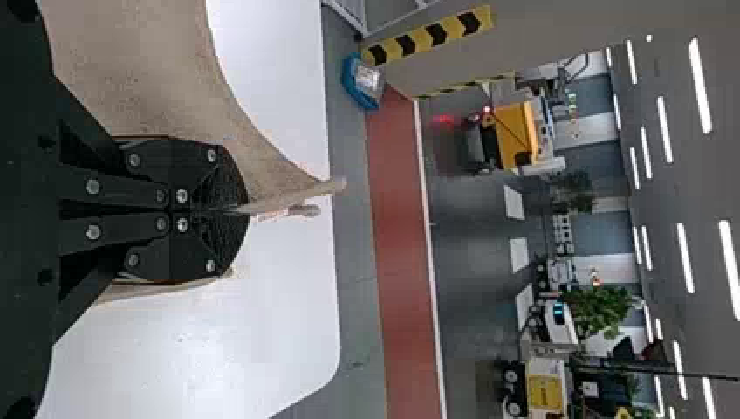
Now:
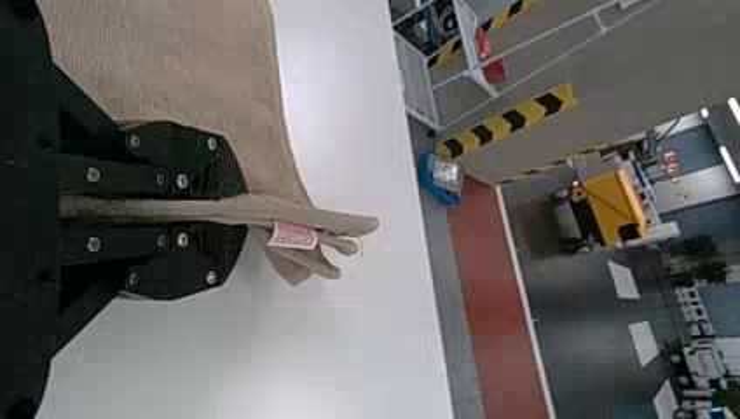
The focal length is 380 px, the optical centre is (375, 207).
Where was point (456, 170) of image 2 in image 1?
[378, 77]
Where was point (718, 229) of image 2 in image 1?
[596, 167]
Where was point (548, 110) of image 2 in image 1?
[467, 30]
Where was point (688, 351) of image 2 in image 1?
[550, 263]
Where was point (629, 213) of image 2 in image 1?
[526, 142]
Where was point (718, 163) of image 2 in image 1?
[609, 110]
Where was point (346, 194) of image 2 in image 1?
[265, 42]
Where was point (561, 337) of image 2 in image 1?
[451, 245]
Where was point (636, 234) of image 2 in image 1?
[527, 161]
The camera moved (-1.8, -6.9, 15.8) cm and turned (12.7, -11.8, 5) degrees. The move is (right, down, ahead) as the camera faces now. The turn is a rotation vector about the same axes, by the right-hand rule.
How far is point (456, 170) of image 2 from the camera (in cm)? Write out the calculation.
Same point in image 1: (378, 77)
Lens distortion: small
With the camera's turn undone = (378, 77) rotated by (-12.7, 11.8, -5) degrees = (448, 161)
Shift in y = 161 − 170 = -9 px, too small to triangulate
Estimated depth ≈ 213.1 cm
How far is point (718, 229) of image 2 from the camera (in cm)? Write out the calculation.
Same point in image 1: (596, 167)
Lens distortion: small
With the camera's turn undone = (596, 167) rotated by (-12.7, 11.8, -5) degrees = (714, 226)
Shift in x = 714 − 718 = -4 px, too small to triangulate
Estimated depth ≈ 1057.6 cm
